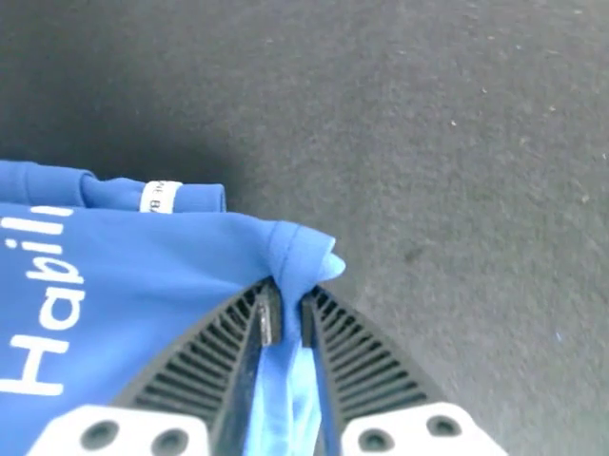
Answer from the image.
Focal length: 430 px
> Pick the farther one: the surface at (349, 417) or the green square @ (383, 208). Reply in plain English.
This photo doesn't show any green square.
